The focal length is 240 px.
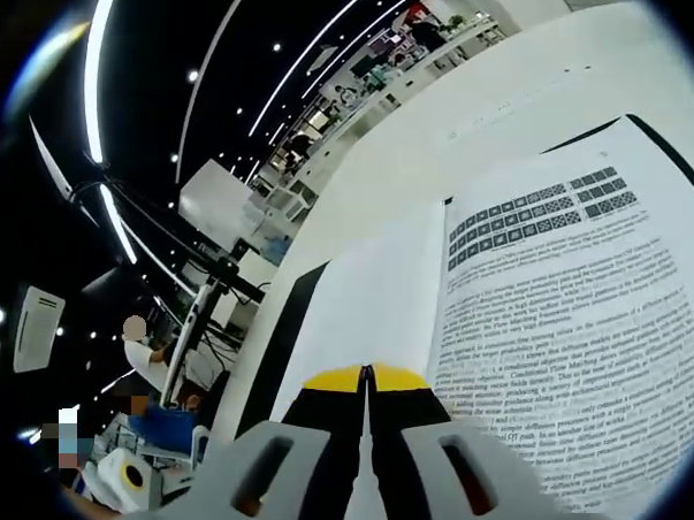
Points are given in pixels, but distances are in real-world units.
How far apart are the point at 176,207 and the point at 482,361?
546.2 cm

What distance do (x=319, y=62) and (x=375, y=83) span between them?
162.2 cm

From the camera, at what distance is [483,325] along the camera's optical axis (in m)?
0.103

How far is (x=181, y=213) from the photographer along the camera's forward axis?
4.209m

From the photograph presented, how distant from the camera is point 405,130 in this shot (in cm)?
47.5

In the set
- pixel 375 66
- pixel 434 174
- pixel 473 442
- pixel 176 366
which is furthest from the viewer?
pixel 375 66

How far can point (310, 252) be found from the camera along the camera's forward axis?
0.459 metres

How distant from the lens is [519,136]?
16.5 centimetres

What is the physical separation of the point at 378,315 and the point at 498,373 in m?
0.107

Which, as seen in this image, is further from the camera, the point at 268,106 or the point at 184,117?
the point at 268,106

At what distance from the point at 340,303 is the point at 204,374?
1.735 m

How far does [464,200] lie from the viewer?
171mm

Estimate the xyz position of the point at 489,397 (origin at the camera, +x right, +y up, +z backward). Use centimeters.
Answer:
(6.0, -5.9, -7.8)

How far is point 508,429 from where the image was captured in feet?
0.203

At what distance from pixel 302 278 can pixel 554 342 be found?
1.212ft

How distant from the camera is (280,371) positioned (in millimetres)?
265

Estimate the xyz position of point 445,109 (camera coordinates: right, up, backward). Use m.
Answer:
(0.180, 0.282, -0.364)

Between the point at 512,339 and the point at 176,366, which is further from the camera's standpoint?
the point at 176,366

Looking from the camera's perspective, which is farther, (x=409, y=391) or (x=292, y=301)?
(x=292, y=301)

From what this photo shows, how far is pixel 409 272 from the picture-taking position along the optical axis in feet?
0.592

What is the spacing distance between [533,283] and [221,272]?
0.590 m

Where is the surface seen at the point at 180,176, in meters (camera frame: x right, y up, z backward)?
(-3.118, 1.536, -3.541)

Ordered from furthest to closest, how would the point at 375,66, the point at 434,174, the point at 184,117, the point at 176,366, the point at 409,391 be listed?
the point at 375,66, the point at 184,117, the point at 176,366, the point at 434,174, the point at 409,391
